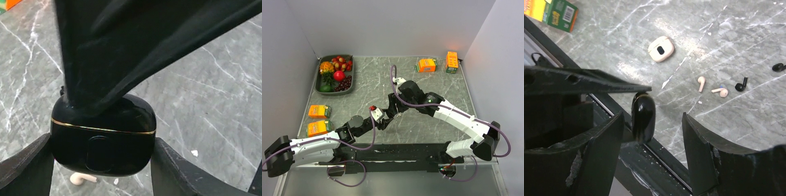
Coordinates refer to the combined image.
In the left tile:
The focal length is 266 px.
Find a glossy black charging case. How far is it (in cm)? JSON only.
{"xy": [103, 140], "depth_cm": 12.6}
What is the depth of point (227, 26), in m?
0.073
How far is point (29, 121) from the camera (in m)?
0.382
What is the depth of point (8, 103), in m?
0.404
